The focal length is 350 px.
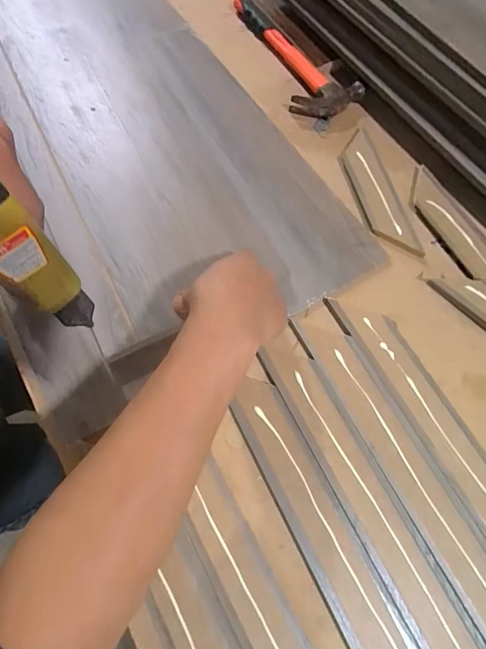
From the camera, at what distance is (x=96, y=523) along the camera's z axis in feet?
0.529

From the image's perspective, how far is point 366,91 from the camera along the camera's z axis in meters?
0.461

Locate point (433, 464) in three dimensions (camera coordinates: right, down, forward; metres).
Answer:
(0.166, 0.122, 0.307)

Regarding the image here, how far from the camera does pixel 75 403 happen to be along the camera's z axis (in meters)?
0.316

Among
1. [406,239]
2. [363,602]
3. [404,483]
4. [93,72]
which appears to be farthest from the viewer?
[93,72]

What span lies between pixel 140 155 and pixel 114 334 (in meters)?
0.221

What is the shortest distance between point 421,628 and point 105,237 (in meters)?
0.425

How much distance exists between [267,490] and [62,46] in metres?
0.582

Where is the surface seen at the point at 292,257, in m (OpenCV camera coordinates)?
(0.053, -0.072, 0.377)

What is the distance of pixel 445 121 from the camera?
0.414 m

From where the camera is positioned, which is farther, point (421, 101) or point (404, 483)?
point (421, 101)

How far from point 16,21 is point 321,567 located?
2.352 ft

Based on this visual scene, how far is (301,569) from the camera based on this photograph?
0.919 ft

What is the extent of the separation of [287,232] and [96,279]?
0.207m

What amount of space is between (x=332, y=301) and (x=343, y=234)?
90 millimetres

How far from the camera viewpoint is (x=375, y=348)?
0.344 meters

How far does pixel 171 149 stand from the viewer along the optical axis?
0.417m

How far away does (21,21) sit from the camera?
0.465 m

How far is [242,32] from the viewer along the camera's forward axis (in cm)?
52.8

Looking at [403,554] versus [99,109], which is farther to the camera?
[99,109]

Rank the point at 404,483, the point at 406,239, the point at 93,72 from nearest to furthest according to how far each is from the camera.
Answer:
the point at 404,483, the point at 406,239, the point at 93,72

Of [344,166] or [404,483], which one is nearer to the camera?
[404,483]

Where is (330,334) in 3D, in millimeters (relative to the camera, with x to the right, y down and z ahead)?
(87, 9, 348)
